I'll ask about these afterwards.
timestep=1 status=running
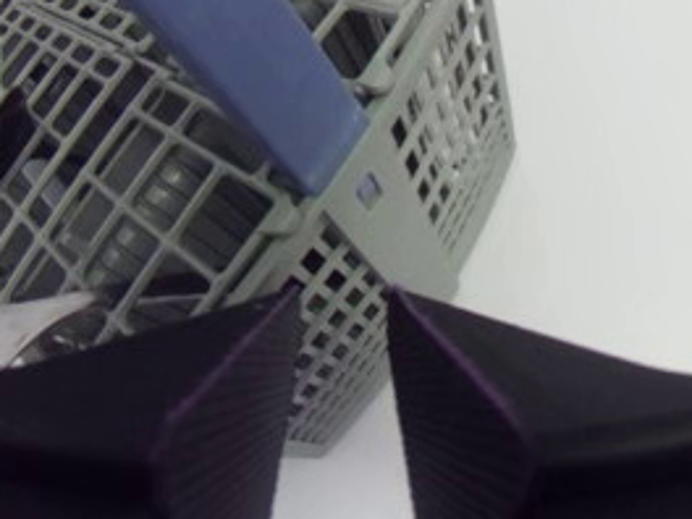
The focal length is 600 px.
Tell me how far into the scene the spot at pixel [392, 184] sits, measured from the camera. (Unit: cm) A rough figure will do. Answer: 13 cm
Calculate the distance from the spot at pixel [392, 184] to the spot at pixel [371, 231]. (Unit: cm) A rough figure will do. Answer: 1 cm
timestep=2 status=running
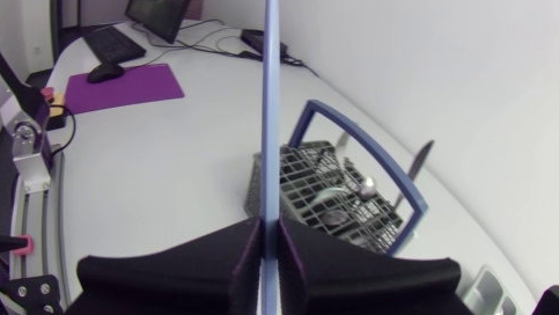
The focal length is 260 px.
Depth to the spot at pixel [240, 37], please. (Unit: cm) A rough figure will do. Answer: 119 cm
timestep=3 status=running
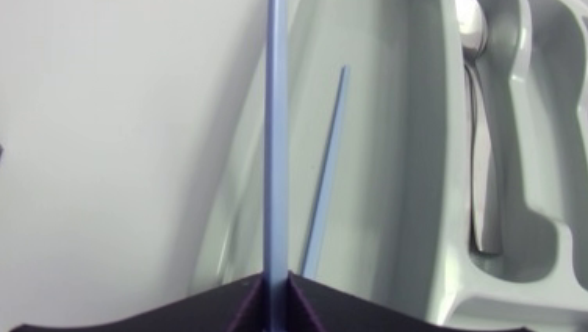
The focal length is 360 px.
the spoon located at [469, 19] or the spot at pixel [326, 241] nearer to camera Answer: the spot at pixel [326, 241]
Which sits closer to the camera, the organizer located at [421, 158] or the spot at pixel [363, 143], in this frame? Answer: the organizer located at [421, 158]
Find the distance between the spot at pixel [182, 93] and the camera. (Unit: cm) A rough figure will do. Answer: 20 cm
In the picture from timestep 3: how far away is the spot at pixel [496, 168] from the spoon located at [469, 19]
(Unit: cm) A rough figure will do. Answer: 11 cm
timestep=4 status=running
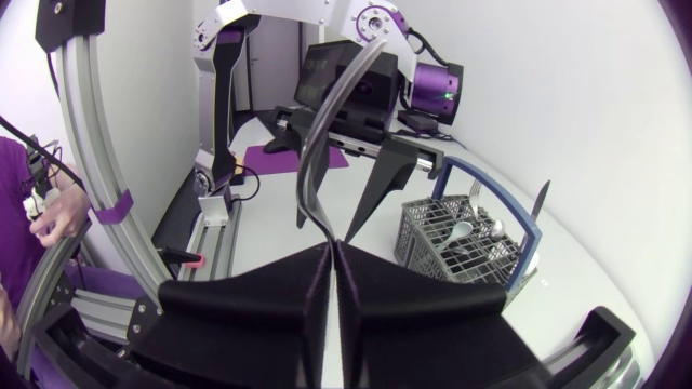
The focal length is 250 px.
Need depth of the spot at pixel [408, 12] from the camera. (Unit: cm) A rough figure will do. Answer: 124 cm
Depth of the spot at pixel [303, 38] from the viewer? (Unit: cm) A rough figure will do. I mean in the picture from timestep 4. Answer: 404 cm
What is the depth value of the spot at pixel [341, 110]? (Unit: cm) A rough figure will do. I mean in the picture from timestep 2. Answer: 84 cm
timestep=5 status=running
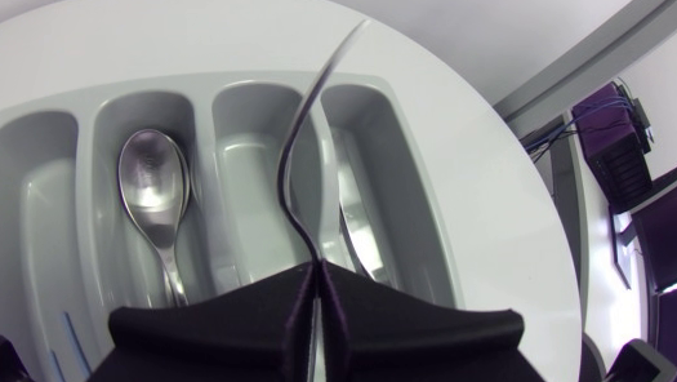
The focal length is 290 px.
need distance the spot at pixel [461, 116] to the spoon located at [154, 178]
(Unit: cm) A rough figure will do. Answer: 34 cm
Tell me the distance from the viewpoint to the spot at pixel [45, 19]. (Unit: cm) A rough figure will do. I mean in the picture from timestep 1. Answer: 16 cm
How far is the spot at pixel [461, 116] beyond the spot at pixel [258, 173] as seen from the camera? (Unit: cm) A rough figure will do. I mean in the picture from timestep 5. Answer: 15 cm
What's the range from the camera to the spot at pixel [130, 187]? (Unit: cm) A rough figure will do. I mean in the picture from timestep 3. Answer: 17 cm
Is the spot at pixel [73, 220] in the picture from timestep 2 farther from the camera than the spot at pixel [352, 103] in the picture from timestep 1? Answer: yes
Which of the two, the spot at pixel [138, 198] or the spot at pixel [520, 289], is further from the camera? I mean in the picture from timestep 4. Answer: the spot at pixel [138, 198]
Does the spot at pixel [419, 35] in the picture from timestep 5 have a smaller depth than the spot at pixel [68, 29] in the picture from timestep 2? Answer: yes
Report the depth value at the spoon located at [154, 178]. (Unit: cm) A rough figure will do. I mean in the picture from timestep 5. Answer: 14 cm
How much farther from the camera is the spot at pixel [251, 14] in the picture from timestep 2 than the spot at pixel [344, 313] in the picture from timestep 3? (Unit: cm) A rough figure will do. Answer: 129 cm
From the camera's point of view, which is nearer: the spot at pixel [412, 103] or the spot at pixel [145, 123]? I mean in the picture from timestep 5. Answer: the spot at pixel [145, 123]
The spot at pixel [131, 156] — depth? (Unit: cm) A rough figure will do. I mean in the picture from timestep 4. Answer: 127 cm
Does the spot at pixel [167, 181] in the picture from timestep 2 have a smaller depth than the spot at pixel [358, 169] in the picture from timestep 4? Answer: yes
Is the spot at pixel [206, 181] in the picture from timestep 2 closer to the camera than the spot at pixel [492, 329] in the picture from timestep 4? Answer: no
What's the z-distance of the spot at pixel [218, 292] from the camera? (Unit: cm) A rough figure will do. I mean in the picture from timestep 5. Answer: 14 cm
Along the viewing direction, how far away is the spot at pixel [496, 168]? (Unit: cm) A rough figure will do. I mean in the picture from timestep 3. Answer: 19 cm
